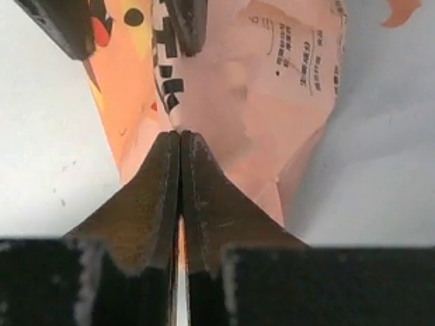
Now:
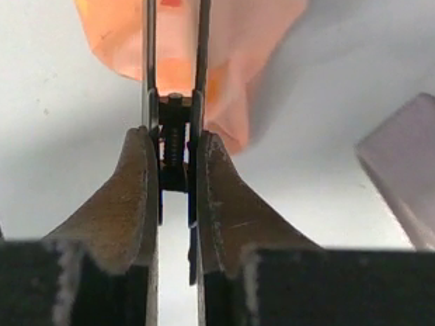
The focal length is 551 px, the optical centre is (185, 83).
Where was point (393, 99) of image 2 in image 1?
out of view
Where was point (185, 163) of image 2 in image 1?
moved
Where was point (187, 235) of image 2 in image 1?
out of view
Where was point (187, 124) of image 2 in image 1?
moved
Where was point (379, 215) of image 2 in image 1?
out of view
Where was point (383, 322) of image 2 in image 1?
on the gripper
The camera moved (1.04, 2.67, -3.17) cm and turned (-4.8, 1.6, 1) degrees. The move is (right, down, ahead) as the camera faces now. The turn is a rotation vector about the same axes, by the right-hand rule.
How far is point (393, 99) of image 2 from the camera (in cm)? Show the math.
Match in image 1: out of view, so can't triangulate
Depth by eye ≈ 33.6 cm
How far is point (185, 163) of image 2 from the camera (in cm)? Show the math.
Match in image 1: it moved, so can't triangulate
Depth by eye ≈ 13.9 cm
